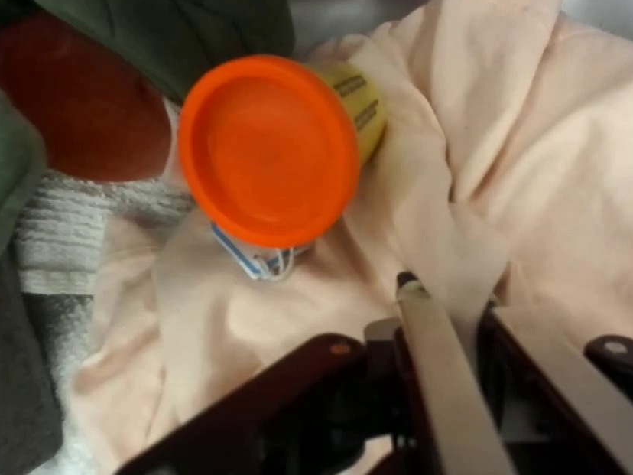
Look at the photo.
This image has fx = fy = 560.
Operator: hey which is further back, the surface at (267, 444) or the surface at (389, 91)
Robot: That's the surface at (389, 91).
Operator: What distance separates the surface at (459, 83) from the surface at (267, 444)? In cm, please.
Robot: Best guess: 12.9cm.
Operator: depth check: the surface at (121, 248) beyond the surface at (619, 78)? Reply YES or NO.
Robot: YES
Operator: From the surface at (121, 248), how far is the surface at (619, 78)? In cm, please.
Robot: My estimate is 17.1cm.
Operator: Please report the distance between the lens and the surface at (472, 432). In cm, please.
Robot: The surface at (472, 432) sits about 8.5cm away.
